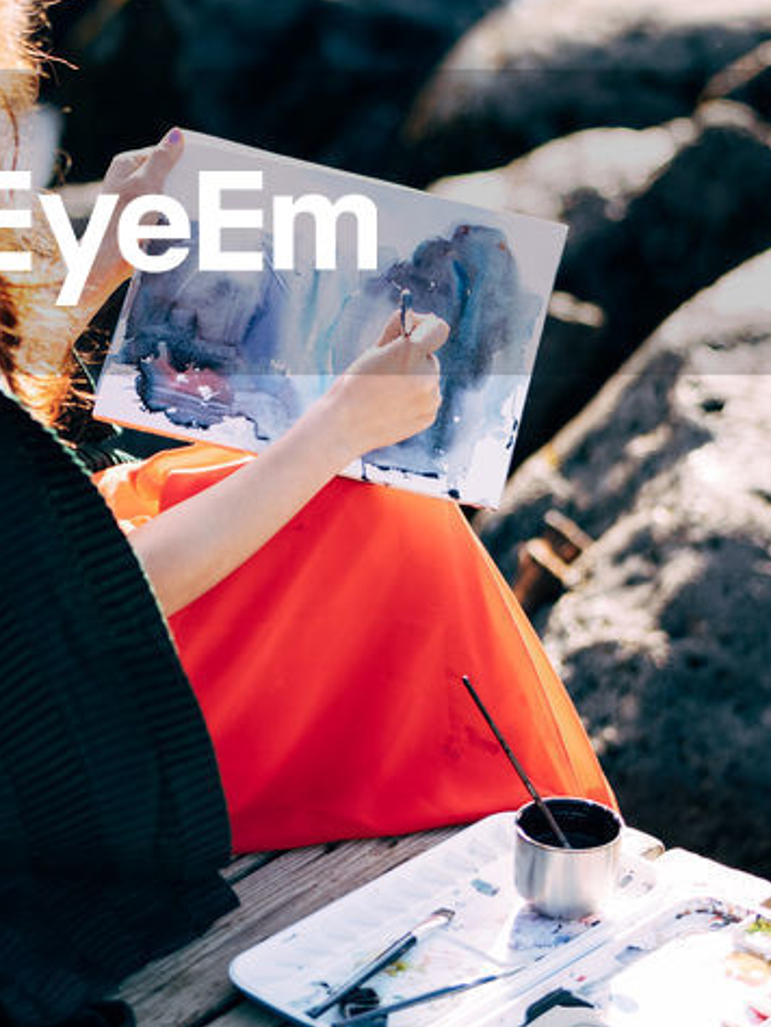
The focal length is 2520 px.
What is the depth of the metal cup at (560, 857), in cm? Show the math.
Endpoints: (567, 796), (567, 919)
Physical size ≈ 13.0 cm
Size in the image = 919 - 796 = 123 px
Distance from the camera = focal length * physical size / size in the image = 2520 * 13.0 / 123 = 266.3 cm
